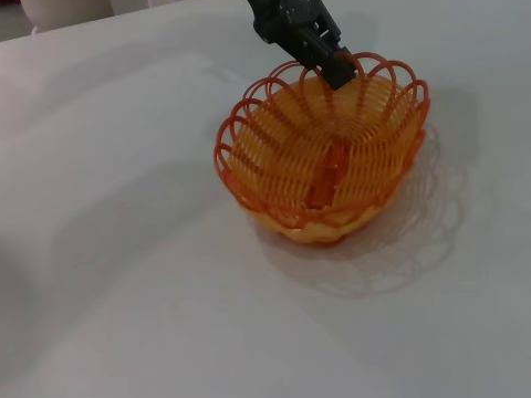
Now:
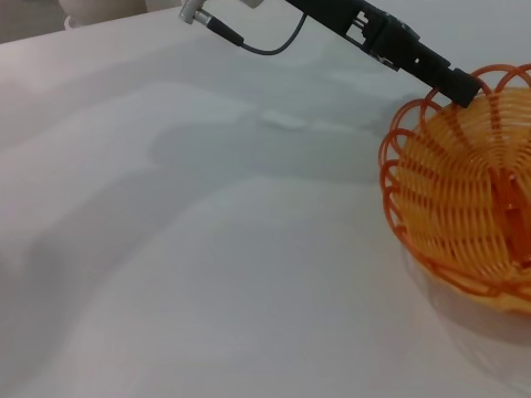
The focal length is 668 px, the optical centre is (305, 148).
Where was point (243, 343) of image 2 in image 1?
[213, 324]
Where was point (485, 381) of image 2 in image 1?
[446, 349]
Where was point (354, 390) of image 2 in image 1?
[321, 363]
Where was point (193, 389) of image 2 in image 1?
[164, 370]
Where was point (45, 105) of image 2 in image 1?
[12, 106]
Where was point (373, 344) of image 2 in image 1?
[339, 319]
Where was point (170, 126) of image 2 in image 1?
[138, 123]
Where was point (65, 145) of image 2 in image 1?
[33, 144]
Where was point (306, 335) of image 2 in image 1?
[275, 314]
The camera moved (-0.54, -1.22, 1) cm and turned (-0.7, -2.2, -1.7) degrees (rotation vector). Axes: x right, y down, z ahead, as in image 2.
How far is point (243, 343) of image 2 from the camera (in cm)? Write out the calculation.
Same point in image 1: (213, 324)
Lens distortion: small
Corrected for the turn = (213, 324) rotated by (0.7, 2.2, 1.7) degrees = (234, 312)
Shift in y = 312 - 343 = -31 px
Pixels from centre = 312 - 148 = 164 px
Depth = (focal length × move down - pixels from centre × move ahead) / shift = (668 × (-1.22) - 164 × 1) / (-31) = (-814.96 - 164) / (-31) = -978.96 / (-31) = 31.6 cm
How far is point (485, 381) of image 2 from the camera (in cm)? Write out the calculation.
Same point in image 1: (446, 349)
Lens distortion: small
Corrected for the turn = (446, 349) rotated by (0.7, 2.2, 1.7) degrees = (466, 346)
Shift in y = 346 - 381 = -35 px
Pixels from centre = 346 - 148 = 198 px
Depth = (focal length × move down - pixels from centre × move ahead) / shift = (668 × (-1.22) - 198 × 1) / (-35) = (-814.96 - 198) / (-35) = -1012.96 / (-35) = 28.9 cm
